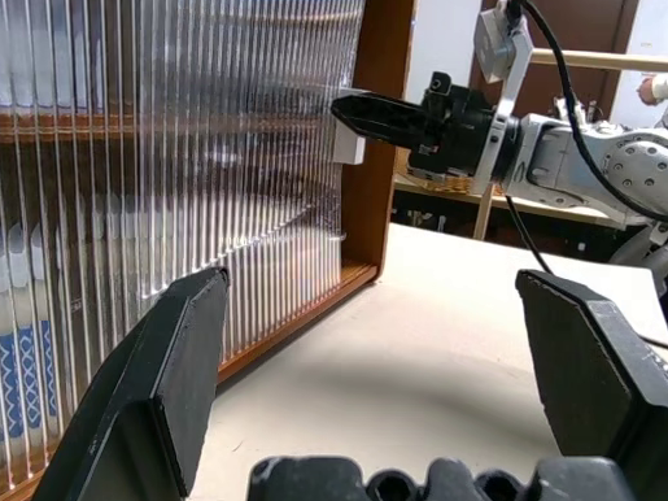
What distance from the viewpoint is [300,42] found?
31.8 centimetres

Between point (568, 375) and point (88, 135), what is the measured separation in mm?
193

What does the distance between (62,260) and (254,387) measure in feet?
0.483

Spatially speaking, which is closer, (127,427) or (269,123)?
(127,427)

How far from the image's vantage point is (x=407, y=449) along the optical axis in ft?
0.891

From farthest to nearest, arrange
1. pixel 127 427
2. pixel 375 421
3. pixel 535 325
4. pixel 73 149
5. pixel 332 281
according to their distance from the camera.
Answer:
pixel 332 281, pixel 375 421, pixel 73 149, pixel 535 325, pixel 127 427

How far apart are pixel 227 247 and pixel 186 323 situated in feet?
0.710

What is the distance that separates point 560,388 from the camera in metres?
0.089

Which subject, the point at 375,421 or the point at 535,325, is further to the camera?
the point at 375,421

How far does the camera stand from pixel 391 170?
49.4 centimetres

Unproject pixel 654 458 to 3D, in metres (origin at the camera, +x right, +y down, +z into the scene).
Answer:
(0.044, 0.029, 0.069)

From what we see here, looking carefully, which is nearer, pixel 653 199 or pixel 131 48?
pixel 131 48

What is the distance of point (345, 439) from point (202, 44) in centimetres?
21.5

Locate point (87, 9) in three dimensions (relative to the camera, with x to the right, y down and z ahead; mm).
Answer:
(-93, -91, 193)

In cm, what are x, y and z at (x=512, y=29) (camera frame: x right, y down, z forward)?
(12.1, -15.0, 34.5)

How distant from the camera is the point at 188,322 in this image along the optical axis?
81 millimetres

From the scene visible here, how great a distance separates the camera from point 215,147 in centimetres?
26.9

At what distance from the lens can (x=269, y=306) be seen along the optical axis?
0.343 meters

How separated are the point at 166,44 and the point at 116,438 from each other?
0.205 meters

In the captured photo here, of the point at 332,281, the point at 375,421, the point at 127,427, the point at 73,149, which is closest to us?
the point at 127,427

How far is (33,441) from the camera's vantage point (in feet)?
0.672

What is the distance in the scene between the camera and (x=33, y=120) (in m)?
0.183

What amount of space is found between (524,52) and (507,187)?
9.3 cm
